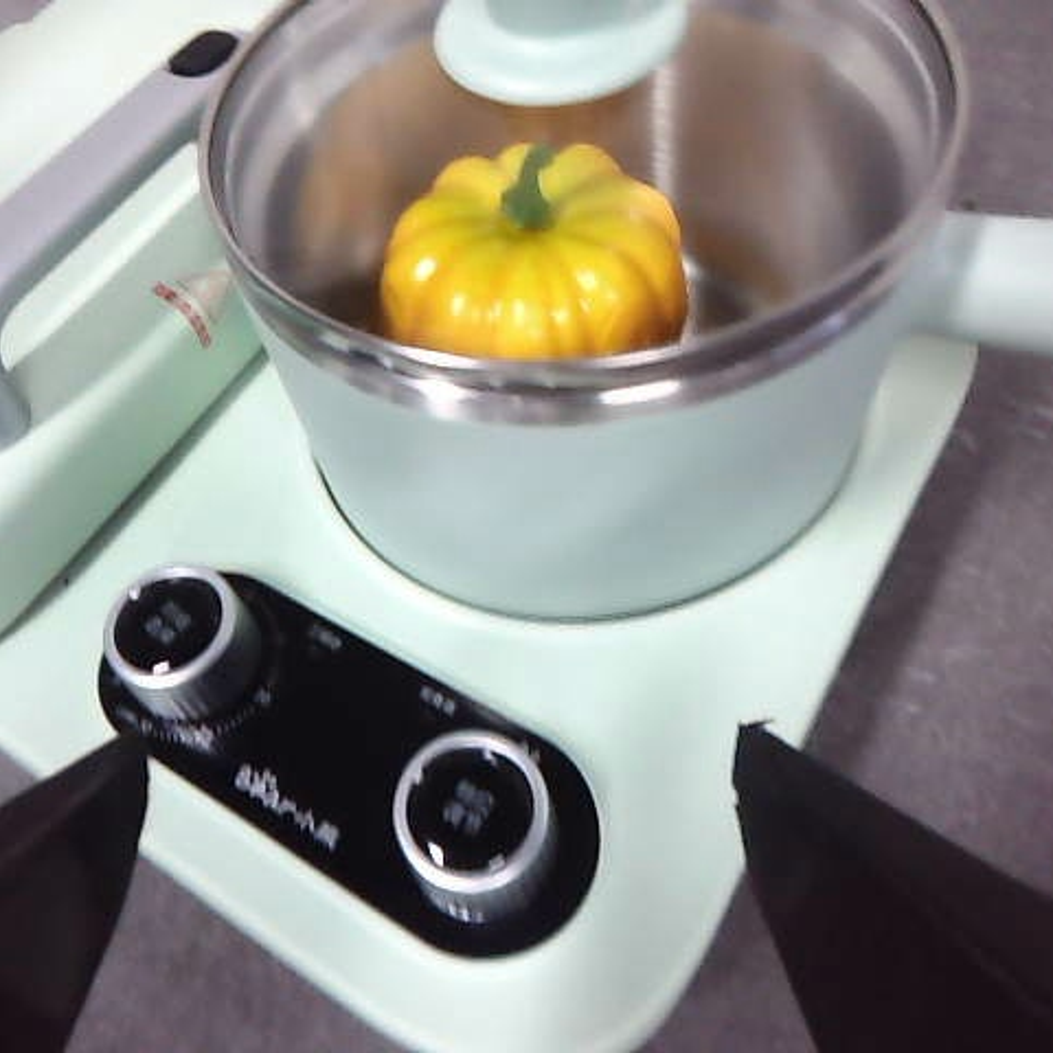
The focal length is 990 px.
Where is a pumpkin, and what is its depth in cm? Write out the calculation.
Pixel: (536, 251)
Edge pixels: (387, 251), (681, 251)
Apparent size = 681 − 387 = 294 px
Actual size ≈ 7.3 cm
Depth = focal length × actual size ÷ apparent size = 990 × 7.3 ÷ 294 = 24.6 cm
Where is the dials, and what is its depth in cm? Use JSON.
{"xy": [437, 757], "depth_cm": 20.8}
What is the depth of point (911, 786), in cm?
26.3
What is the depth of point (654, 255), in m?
0.238
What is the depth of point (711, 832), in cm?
21.1
